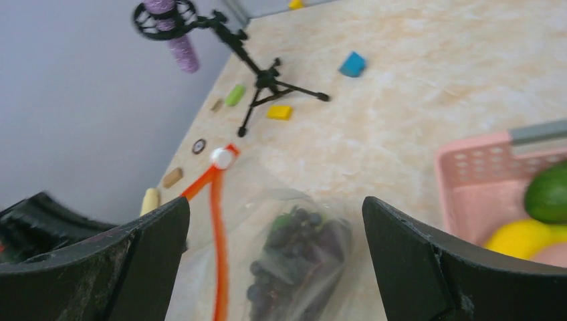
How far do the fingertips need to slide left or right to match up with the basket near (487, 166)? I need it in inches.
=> Right: 8.3 inches.
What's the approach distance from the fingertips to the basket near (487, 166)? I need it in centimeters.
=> About 10.2 centimeters.
